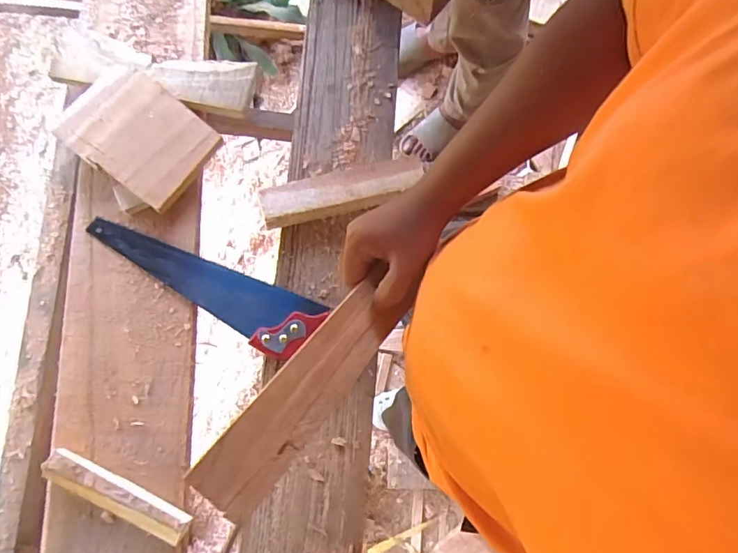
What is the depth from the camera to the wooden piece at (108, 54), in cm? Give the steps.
Edges: (55, 50), (255, 92)
Real size parallel to the image plane ≈ 30.4 cm
Size in the image = √((255 − 55)² + (92 − 50)²) = 204 px
Focal length ≈ 480 px
Depth = focal length × real size / size in the image = 480 × 30.4 / 204 = 71.5 cm
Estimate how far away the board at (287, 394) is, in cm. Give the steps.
Edges: (375, 281), (192, 488)
Real size parallel to the image plane ≈ 24.2 cm
Size in the image = √((375 − 192)² + (488 − 281)²) = 276 px
Depth = focal length × real size / size in the image = 480 × 24.2 / 276 = 42.1 cm
